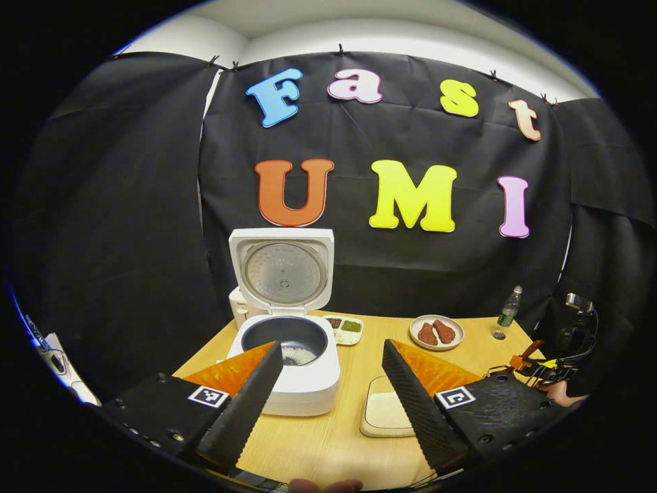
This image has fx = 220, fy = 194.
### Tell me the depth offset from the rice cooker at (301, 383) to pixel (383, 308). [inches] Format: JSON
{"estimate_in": 21.3}

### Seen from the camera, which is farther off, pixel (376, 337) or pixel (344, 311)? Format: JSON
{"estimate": "pixel (344, 311)"}

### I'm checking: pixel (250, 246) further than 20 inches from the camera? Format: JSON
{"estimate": false}

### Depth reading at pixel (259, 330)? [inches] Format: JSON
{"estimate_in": 18.2}

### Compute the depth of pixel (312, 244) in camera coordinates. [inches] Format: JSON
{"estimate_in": 17.3}

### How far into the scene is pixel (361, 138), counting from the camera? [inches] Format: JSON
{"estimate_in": 27.6}

